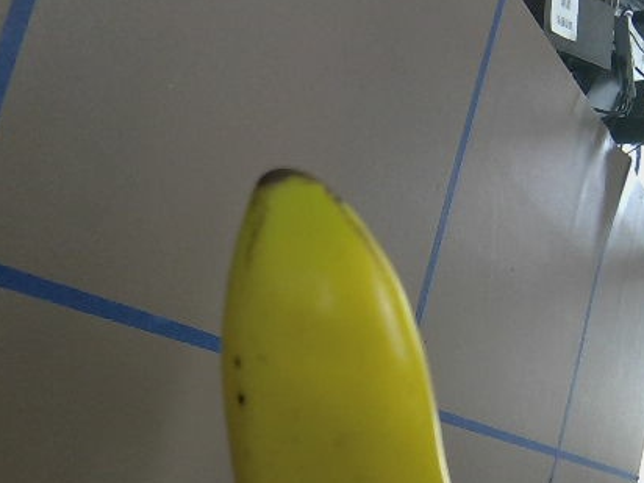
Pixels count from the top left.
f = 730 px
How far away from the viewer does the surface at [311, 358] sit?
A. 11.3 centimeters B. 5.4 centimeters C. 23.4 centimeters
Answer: A
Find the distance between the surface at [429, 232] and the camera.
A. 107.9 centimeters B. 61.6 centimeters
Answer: B
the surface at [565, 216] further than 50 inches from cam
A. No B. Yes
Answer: A
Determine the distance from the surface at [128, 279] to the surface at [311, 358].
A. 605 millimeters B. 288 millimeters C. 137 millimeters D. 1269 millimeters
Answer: B
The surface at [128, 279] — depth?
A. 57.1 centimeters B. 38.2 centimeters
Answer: B
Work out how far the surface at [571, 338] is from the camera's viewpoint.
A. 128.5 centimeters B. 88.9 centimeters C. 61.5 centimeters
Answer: B
